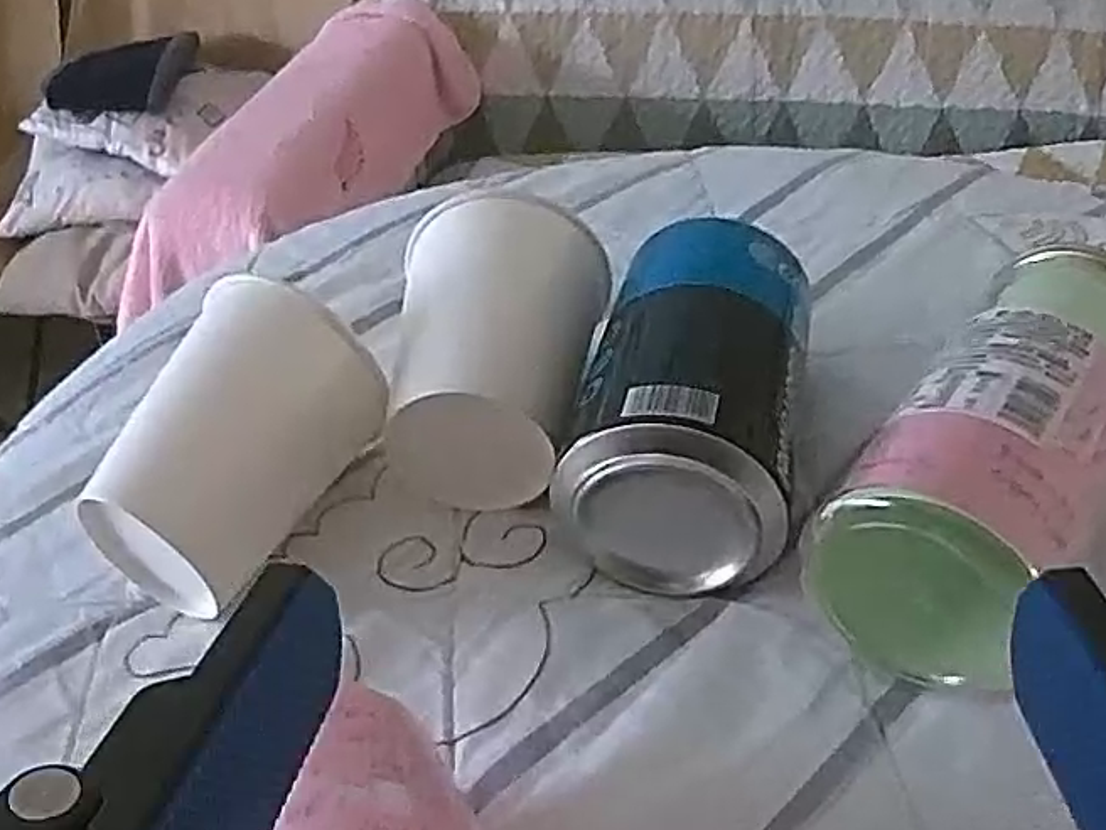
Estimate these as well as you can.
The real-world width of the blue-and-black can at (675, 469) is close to 0.06 meters.
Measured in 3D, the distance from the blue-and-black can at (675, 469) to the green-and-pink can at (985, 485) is 0.08 meters.
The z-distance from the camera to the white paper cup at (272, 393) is 0.29 meters.
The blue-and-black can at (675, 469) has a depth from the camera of 0.26 meters.
